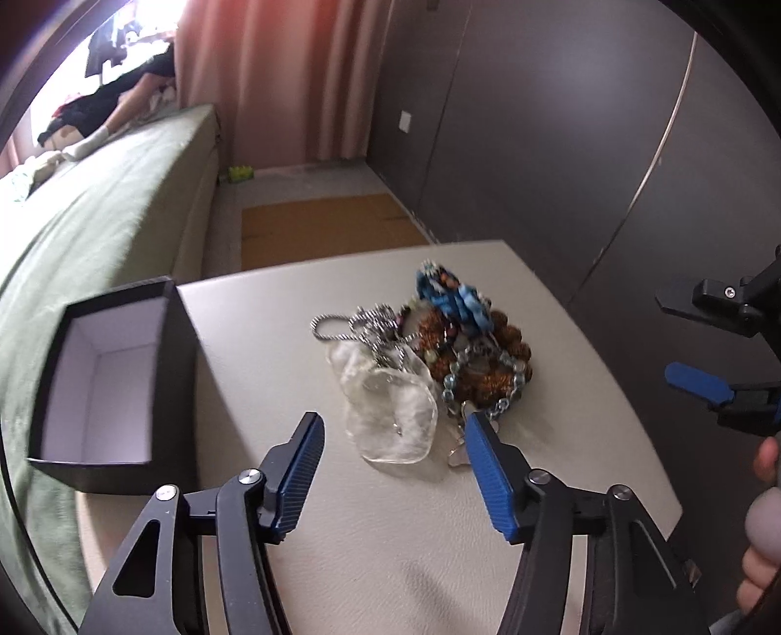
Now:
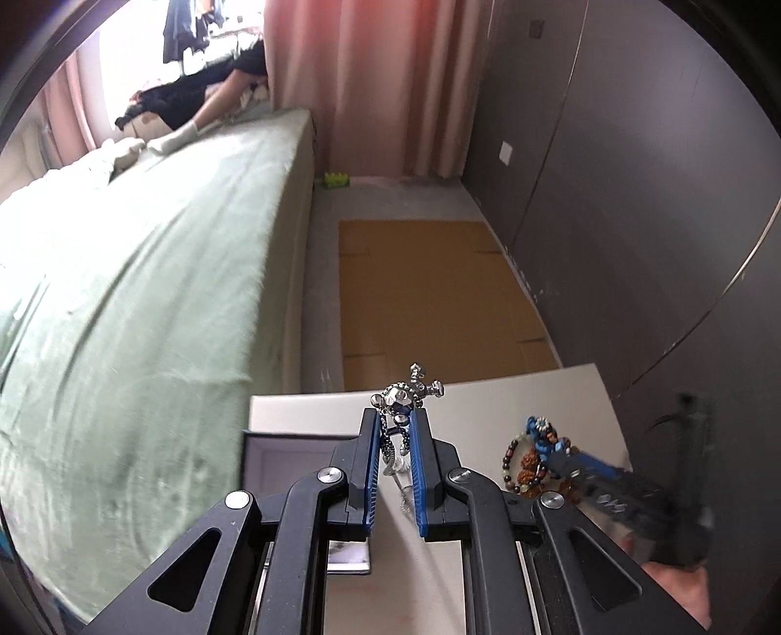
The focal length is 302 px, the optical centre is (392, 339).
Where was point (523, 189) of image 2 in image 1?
[423, 151]
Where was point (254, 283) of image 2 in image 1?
[131, 224]
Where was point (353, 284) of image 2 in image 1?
[255, 262]
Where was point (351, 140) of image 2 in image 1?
[254, 132]
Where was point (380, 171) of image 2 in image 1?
[283, 160]
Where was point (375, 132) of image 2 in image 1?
[276, 121]
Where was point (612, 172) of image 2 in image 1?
[508, 108]
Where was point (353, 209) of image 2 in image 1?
[257, 197]
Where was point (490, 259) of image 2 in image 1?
[396, 225]
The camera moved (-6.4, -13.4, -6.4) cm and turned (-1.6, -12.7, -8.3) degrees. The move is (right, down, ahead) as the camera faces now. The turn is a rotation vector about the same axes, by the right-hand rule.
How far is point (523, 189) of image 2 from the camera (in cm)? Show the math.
Match in image 1: (423, 151)
Lens distortion: too large to triangulate
Depth by eye ~ 97.6 cm
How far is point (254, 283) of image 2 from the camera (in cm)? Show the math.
Match in image 1: (131, 224)
Lens distortion: too large to triangulate
Depth by eye ~ 40.8 cm
